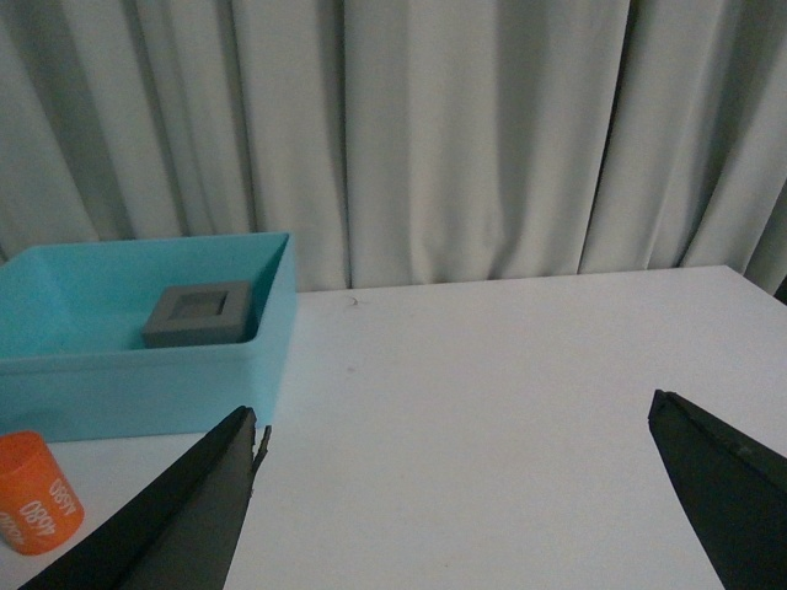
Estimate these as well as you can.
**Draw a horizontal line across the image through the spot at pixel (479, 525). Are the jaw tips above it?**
Yes.

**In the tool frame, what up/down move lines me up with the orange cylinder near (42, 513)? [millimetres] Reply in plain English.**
In gripper coordinates, the vertical correction needed to align with the orange cylinder near (42, 513) is 232 millimetres down.

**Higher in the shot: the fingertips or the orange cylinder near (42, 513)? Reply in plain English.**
The fingertips are higher in the shot.

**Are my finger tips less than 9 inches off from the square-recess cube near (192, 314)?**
No

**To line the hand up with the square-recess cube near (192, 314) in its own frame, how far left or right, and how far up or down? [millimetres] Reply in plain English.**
To line the gripper up with the square-recess cube near (192, 314) in its own frame, it should move 208 millimetres left and 182 millimetres down.

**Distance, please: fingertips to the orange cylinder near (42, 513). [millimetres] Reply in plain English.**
The separation between the fingertips and the orange cylinder near (42, 513) measures 375 millimetres.

